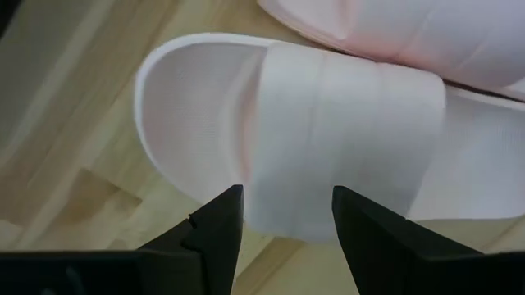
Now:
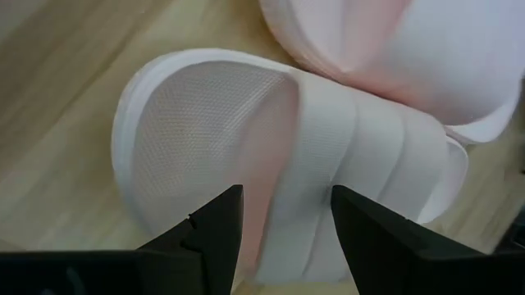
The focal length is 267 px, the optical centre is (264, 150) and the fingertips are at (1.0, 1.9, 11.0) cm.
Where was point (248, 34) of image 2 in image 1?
[253, 18]
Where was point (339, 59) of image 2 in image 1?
[334, 27]
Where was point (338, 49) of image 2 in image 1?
[333, 18]
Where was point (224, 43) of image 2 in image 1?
[231, 27]
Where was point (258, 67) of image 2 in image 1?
[238, 45]
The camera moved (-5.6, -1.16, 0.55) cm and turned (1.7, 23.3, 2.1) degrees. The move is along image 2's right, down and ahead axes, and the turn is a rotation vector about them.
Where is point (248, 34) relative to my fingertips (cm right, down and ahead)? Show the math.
In image 1: (253, 18)
Lens distortion: small
Corrected for the turn = (253, 18) rotated by (-1.7, -23.3, -2.1) degrees = (131, 16)
Shift in x = 131 − 248 = -117 px
Pixels from centre = 131 − 264 = -133 px
Depth = (focal length × move right − pixels from centre × move ahead) / shift = (267 × (-5.6) − (-133) × 0.55) / (-117) = (-1495.2 − (-73.15)) / (-117) = -1422.05 / (-117) = 12.2 cm
Right of the camera = (x − centre x) × depth / focal length = (248 − 264) × 12.2 / 267 = -0.7 cm
Down from the camera = (y − centre y) × depth / focal length = (34 − 150) × 12.2 / 267 = -5.3 cm
From the fingertips = (right, down, depth) − fingertips = (-0.7, -5.3, 12.2) − (1.0, 1.9, 11.0) = (-1.7, -7.2, 1.2) cm
Between the fingers? no
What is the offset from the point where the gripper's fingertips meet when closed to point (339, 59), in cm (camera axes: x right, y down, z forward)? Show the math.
In image 1: (334, 27)
Lens distortion: small
Corrected for the turn = (334, 27) rotated by (-1.7, -23.3, -2.1) degrees = (219, 38)
Shift in x = 219 − 339 = -120 px
Pixels from centre = 219 − 264 = -45 px
Depth = (focal length × move right − pixels from centre × move ahead) / shift = (267 × (-5.6) − (-45) × 0.55) / (-120) = (-1495.2 − (-24.75)) / (-120) = -1470.45 / (-120) = 12.3 cm
Right of the camera = (x − centre x) × depth / focal length = (339 − 264) × 12.3 / 267 = 3.5 cm
Down from the camera = (y − centre y) × depth / focal length = (59 − 150) × 12.3 / 267 = -4.2 cm
From the fingertips = (right, down, depth) − fingertips = (3.5, -4.2, 12.3) − (1.0, 1.9, 11.0) = (2.5, -6.1, 1.3) cm
Between the fingers? no
